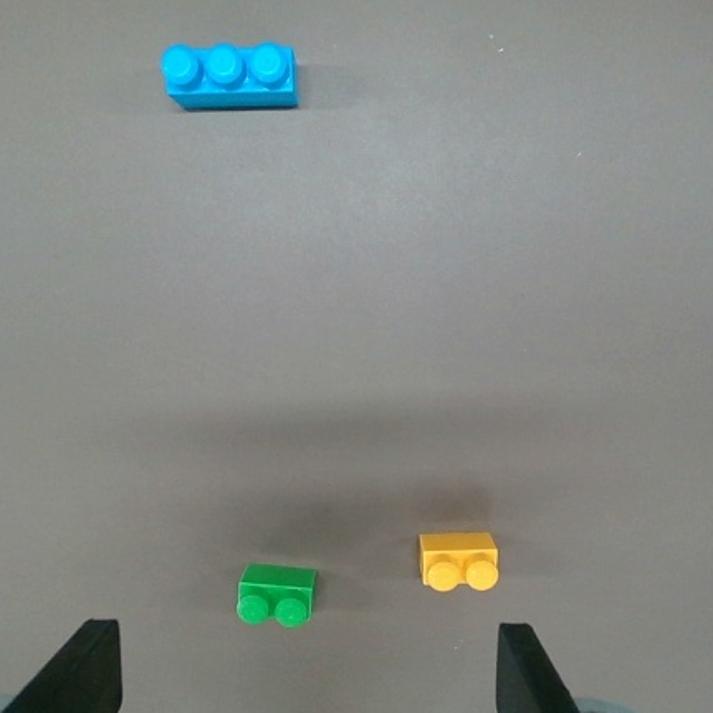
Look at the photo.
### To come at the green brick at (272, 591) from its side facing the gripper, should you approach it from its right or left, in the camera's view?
right

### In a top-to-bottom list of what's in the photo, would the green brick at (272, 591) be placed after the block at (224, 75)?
yes

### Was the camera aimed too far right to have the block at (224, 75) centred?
yes

